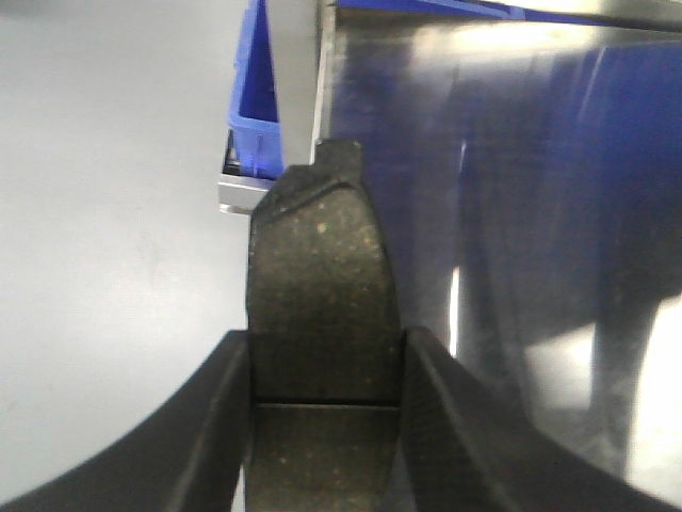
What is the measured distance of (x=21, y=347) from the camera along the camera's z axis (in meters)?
1.177

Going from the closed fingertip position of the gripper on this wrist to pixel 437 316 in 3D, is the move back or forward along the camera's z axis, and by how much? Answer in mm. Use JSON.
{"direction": "forward", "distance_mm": 232}

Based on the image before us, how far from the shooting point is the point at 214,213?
52.57 inches

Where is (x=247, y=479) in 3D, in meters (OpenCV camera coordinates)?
(-0.018, 0.056, 0.120)

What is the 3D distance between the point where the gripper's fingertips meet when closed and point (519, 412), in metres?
0.252

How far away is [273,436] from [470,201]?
313mm

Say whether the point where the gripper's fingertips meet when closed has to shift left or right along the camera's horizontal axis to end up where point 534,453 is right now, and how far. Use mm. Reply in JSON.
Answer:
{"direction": "right", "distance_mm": 28}

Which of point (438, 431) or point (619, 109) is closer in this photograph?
point (438, 431)

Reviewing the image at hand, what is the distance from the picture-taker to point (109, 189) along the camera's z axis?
136.9 centimetres

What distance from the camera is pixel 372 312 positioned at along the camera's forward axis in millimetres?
119

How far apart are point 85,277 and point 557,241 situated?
3.880ft

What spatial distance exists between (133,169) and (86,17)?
1.884 ft

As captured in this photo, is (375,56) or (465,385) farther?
(375,56)

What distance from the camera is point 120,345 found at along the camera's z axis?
121.8 cm

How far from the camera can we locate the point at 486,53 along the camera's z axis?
47.8cm

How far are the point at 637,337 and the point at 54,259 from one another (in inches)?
51.10

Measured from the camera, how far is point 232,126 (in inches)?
31.29

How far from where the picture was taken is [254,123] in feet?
2.609

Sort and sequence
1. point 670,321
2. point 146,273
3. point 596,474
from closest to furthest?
point 596,474
point 670,321
point 146,273

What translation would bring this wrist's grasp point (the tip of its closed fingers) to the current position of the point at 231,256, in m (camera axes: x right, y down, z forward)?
(-0.236, 0.029, 1.162)

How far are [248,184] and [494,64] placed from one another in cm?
56.1

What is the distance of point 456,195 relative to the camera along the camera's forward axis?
40.1cm

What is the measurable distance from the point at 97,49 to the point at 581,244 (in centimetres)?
155.3

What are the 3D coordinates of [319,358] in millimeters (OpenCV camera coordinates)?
(-2, 28, 118)

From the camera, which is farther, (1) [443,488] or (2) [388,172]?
(2) [388,172]

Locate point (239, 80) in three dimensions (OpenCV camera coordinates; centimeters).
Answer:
(-14.3, -24.4, 84.8)

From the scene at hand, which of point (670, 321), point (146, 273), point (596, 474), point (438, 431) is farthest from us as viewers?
point (146, 273)
